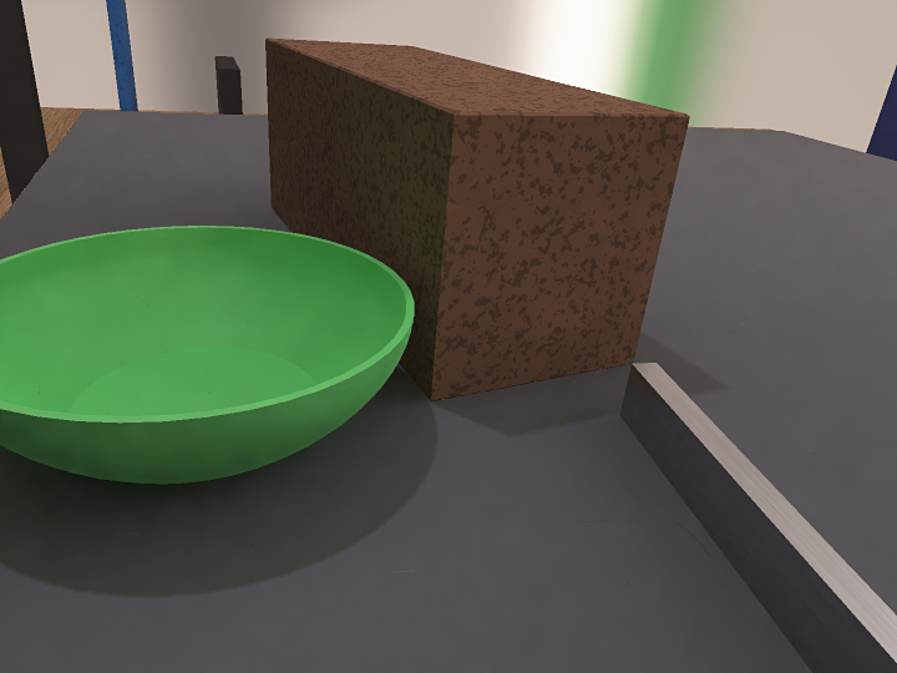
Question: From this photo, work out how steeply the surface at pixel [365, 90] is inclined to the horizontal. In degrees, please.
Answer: 90

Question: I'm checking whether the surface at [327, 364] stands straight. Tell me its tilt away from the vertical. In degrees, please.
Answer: 52

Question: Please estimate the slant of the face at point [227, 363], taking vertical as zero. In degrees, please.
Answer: 90

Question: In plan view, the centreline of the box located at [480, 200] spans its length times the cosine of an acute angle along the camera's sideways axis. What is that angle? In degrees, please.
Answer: 64

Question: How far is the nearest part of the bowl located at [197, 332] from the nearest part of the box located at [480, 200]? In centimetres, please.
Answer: 0.5

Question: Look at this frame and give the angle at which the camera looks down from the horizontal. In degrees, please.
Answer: 26

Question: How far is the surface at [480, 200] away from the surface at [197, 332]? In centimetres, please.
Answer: 11.7

